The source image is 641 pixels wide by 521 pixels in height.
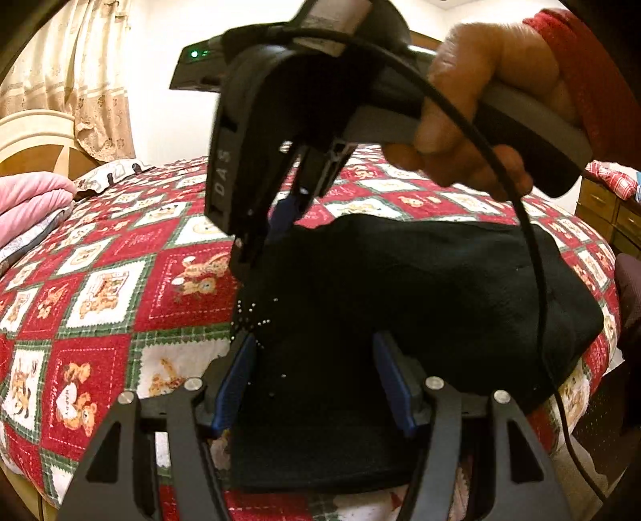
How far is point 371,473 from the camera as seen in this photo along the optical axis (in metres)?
0.066

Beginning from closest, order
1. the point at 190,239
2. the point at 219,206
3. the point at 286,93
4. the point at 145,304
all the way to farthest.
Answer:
the point at 286,93
the point at 219,206
the point at 145,304
the point at 190,239

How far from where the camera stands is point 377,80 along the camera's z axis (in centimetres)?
7.4

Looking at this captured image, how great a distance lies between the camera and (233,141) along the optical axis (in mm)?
71

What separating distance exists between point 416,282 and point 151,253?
0.753 ft

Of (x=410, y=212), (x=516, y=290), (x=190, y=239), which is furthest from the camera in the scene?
(x=410, y=212)

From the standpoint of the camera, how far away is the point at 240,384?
0.086m

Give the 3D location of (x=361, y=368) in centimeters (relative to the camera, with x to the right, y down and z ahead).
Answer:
(2.1, 4.2, 10.2)

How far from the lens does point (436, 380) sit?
2.79 inches

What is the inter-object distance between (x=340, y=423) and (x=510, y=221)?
1.189 feet

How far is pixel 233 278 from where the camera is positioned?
172 millimetres

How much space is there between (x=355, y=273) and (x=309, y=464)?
9.8cm

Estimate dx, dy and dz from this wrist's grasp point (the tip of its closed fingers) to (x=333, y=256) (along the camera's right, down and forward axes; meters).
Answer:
(0.012, -0.045, 0.014)

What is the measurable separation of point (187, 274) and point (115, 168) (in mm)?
1172

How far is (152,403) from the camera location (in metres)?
0.060

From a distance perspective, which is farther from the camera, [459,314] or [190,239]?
[190,239]

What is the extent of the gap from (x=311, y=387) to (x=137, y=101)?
255.6 centimetres

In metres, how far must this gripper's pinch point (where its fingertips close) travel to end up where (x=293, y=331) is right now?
0.016

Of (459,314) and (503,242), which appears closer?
(459,314)

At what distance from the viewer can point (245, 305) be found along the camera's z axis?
13.5cm

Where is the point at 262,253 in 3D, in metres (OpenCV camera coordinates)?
(-0.033, -0.013, 0.157)

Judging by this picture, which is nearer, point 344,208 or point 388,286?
point 388,286

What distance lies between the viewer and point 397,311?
0.384 feet

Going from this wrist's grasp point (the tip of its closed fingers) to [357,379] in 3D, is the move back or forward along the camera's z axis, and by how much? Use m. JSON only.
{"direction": "back", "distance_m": 0.032}

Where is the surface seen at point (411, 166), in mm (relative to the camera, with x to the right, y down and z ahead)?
(42, -45, 92)

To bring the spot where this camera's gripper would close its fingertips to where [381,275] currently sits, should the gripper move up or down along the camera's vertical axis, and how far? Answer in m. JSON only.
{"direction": "up", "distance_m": 0.034}

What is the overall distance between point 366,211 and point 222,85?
0.244m
